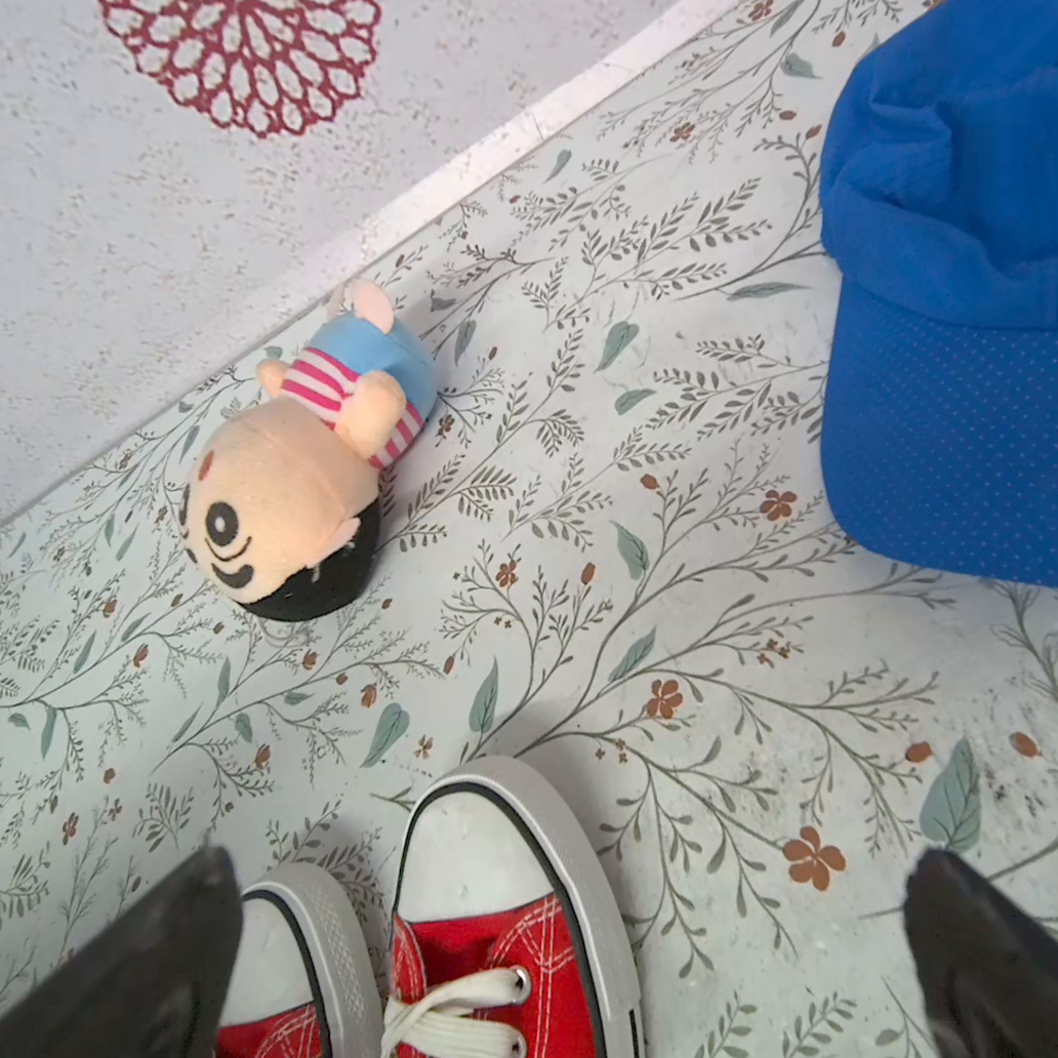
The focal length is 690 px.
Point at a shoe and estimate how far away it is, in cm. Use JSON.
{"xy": [513, 1045], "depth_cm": 22.3}
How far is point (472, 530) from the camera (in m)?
0.38
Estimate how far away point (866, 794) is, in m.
0.24
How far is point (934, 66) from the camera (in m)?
0.30
